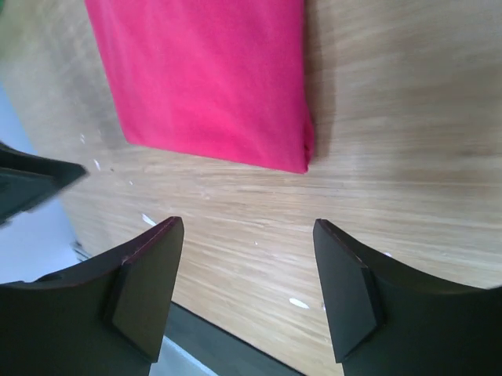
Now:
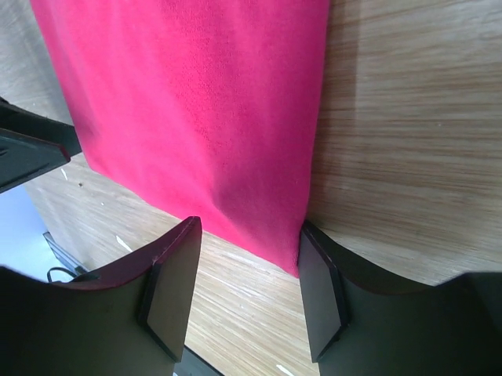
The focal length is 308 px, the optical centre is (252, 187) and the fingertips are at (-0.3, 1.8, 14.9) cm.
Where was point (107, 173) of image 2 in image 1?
[141, 140]
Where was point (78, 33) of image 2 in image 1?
[123, 9]
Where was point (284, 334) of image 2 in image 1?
[295, 258]
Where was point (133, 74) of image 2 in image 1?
[166, 29]
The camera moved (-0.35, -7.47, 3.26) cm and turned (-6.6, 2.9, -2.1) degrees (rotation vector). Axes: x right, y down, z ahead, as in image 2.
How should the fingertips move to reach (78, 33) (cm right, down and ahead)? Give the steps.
Match in image 1: (123, 9)
Lens distortion: small
Corrected for the turn = (123, 9) rotated by (6.6, -2.9, 2.1) degrees = (101, -53)
Disparity in y = -53 - 33 = -86 px
Pixels from centre = -53 - 187 = -240 px
Depth = (focal length * move down - pixels from centre * move ahead) / disparity = (308 * (-7.47) - (-240) * 3.26) / (-86) = (-2300.76 - (-782.4)) / (-86) = -1518.36 / (-86) = 17.7 cm
Right of the camera ~ -10.1 cm
Down from the camera ~ -9.0 cm
Offset = (right, down, depth) - fingertips = (-10.1, -9.0, 17.7) - (-0.3, 1.8, 14.9) = (-9.8, -10.8, 2.8) cm
Between the fingers? no
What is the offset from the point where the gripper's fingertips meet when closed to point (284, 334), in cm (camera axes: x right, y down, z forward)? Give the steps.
Match in image 1: (295, 258)
Lens distortion: small
Corrected for the turn = (295, 258) rotated by (6.6, -2.9, 2.1) degrees = (277, 222)
Disparity in y = 222 - 334 = -112 px
Pixels from centre = 222 - 187 = 35 px
Depth = (focal length * move down - pixels from centre * move ahead) / disparity = (308 * (-7.47) - 35 * 3.26) / (-112) = (-2300.76 - 114.1) / (-112) = -2414.86 / (-112) = 21.6 cm
Right of the camera ~ 2.3 cm
Down from the camera ~ 10.4 cm
Offset = (right, down, depth) - fingertips = (2.3, 10.4, 21.6) - (-0.3, 1.8, 14.9) = (2.6, 8.6, 6.7) cm
Between the fingers? no
